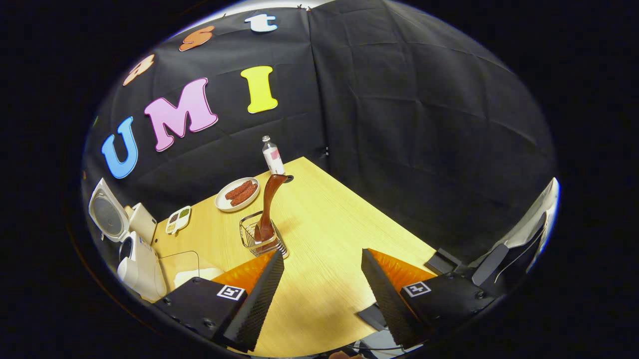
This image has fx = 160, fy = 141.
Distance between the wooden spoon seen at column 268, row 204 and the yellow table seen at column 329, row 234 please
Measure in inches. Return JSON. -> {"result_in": 6.8}
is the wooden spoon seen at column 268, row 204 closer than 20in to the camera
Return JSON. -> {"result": true}
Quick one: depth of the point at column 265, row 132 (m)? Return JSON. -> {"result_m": 0.782}
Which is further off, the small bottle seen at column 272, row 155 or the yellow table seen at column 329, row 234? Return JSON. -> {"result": "small bottle"}
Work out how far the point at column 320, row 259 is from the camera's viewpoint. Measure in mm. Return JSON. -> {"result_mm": 317}
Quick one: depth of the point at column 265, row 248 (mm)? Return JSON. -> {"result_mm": 294}
